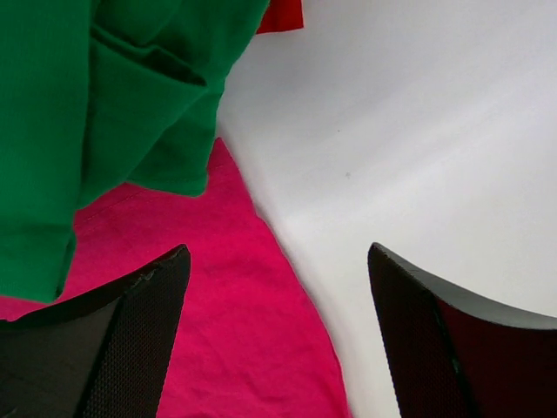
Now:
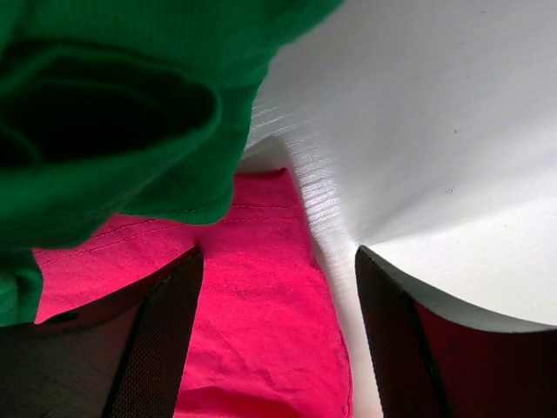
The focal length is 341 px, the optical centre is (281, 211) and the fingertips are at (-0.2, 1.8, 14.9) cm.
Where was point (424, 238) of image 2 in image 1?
[344, 215]
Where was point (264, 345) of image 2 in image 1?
[238, 335]
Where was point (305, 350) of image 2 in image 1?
[278, 337]
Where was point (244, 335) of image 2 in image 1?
[218, 324]
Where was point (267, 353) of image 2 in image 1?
[243, 347]
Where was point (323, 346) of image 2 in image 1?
[294, 327]
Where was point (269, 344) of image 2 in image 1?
[242, 333]
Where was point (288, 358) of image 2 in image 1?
[264, 350]
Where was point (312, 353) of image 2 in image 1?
[285, 339]
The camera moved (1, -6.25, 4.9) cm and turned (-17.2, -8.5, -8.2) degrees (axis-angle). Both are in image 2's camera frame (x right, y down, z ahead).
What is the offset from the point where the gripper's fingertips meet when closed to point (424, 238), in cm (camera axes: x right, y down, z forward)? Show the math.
Match in image 1: (344, 215)
Lens distortion: small
Without the rotation = (344, 215) rotated by (17.2, 8.5, 8.2) degrees = (408, 122)
Disparity in y = 122 - 238 = -116 px
Pixels from centre = 122 - 211 = -89 px
Depth = (focal length * move down - pixels from centre * move ahead) / disparity = (341 * (-6.25) - (-89) * 4.9) / (-116) = (-2131.25 - (-436.1)) / (-116) = -1695.15 / (-116) = 14.6 cm
Right of the camera = (x - centre x) * depth / focal length = (424 - 281) * 14.6 / 341 = 6.1 cm
Down from the camera = (y - centre y) * depth / focal length = (238 - 211) * 14.6 / 341 = 1.2 cm
From the fingertips = (right, down, depth) - fingertips = (6.1, 1.2, 14.6) - (-0.2, 1.8, 14.9) = (6.3, -0.6, -0.3) cm
Between the fingers? no
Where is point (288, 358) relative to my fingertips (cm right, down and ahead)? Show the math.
Match in image 1: (264, 350)
Lens distortion: small
Without the rotation = (264, 350) rotated by (17.2, 8.5, 8.2) degrees = (303, 241)
Disparity in y = 241 - 358 = -117 px
Pixels from centre = 241 - 211 = 30 px
Depth = (focal length * move down - pixels from centre * move ahead) / disparity = (341 * (-6.25) - 30 * 4.9) / (-117) = (-2131.25 - 147) / (-117) = -2278.25 / (-117) = 19.5 cm
Right of the camera = (x - centre x) * depth / focal length = (288 - 281) * 19.5 / 341 = 0.4 cm
Down from the camera = (y - centre y) * depth / focal length = (358 - 211) * 19.5 / 341 = 8.4 cm
From the fingertips = (right, down, depth) - fingertips = (0.4, 8.4, 19.5) - (-0.2, 1.8, 14.9) = (0.6, 6.6, 4.6) cm
Between the fingers? no
